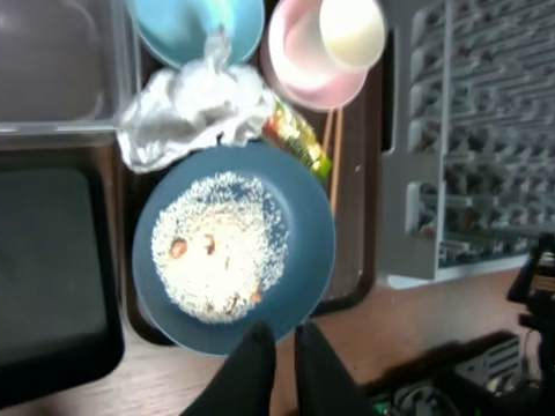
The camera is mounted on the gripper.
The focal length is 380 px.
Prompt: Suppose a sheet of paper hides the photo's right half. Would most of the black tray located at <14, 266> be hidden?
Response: no

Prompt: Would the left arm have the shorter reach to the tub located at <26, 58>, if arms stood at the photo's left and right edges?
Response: yes

